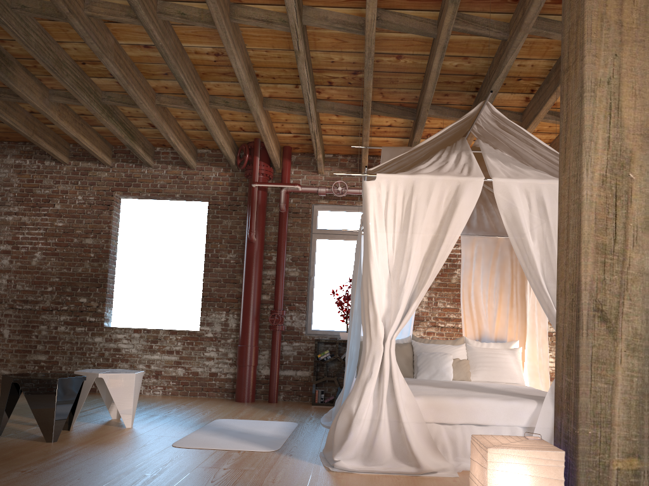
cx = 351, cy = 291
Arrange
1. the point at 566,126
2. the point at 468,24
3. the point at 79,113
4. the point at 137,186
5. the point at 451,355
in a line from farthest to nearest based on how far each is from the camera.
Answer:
the point at 137,186, the point at 79,113, the point at 451,355, the point at 468,24, the point at 566,126

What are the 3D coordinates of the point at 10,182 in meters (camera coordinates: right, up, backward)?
(-4.70, 1.50, -7.68)

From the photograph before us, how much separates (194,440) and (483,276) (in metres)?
3.50

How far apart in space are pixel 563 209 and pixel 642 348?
2.27 feet

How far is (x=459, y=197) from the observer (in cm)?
401

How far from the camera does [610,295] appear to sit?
2.27 m

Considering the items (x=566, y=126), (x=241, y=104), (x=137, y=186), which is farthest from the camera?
(x=137, y=186)

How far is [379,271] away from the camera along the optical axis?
3.99 m

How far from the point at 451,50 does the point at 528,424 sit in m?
3.31

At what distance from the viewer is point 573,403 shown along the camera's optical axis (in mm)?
2303

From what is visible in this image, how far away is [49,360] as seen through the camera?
295 inches

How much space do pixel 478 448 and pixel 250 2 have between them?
3890mm

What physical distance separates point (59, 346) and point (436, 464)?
19.1 feet

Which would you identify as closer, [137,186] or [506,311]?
[506,311]

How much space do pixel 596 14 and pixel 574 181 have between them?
27.8 inches

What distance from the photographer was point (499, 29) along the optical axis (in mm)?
4561

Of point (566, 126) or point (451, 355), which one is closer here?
point (566, 126)

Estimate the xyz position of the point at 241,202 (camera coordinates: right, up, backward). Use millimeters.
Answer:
(-1521, 1217, -7622)

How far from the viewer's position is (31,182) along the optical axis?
7.67 metres

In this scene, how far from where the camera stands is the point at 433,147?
441 centimetres

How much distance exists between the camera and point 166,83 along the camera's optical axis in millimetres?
5870

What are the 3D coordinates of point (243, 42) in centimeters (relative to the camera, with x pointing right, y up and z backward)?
(-98, 222, -498)

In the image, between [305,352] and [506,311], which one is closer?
[506,311]
